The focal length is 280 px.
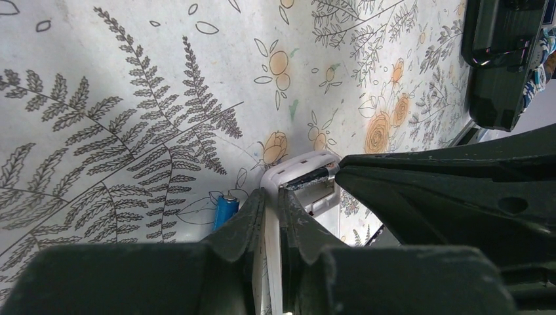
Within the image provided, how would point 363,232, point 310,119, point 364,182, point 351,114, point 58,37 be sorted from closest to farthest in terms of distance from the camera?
point 58,37 < point 364,182 < point 310,119 < point 351,114 < point 363,232

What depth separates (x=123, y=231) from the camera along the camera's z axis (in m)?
0.108

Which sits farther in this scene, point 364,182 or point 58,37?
point 364,182

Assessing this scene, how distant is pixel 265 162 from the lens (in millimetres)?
151

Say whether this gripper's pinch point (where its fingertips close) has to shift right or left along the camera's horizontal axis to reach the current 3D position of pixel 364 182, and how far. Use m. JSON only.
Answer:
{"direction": "right", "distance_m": 0.046}

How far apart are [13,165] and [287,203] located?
0.089 metres

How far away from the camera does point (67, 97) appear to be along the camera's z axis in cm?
8.5

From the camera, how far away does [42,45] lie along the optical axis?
78mm

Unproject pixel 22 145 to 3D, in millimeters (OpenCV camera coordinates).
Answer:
(-74, -4, 81)

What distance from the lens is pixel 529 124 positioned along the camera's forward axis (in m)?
0.577

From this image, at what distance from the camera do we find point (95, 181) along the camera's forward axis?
96 mm

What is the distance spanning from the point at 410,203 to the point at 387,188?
0.012 meters

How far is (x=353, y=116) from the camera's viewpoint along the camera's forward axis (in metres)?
0.199

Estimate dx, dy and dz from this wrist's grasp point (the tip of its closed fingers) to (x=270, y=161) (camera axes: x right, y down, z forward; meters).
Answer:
(-0.003, -0.018, 0.005)

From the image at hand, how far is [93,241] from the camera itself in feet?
0.332

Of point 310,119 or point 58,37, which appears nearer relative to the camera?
point 58,37

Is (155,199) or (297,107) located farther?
(297,107)

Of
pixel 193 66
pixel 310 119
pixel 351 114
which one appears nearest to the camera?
pixel 193 66

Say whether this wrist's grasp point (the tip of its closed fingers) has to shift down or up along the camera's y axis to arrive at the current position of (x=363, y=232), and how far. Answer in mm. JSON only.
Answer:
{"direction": "down", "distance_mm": 49}

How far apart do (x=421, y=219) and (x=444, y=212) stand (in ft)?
0.042

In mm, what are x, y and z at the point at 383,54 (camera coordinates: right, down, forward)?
(76, -78, 205)

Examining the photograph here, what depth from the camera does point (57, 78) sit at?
0.082m

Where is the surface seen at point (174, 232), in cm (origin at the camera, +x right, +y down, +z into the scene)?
(-4.6, 3.2, 12.4)

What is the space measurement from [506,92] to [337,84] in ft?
0.982

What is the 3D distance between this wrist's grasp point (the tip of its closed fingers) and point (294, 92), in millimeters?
56

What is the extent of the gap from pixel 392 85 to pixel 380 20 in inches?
2.18

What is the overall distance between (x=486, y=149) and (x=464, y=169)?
13 mm
